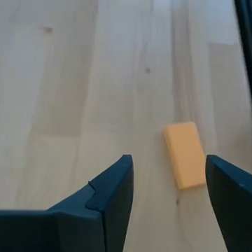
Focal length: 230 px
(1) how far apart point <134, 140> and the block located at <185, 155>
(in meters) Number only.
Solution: 0.053
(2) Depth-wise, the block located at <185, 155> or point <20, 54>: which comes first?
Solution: block located at <185, 155>
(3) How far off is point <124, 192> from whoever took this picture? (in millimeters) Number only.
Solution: 87
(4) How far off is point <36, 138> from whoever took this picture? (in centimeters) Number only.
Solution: 22.3
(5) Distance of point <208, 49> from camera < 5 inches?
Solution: no
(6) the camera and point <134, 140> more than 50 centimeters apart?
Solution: no
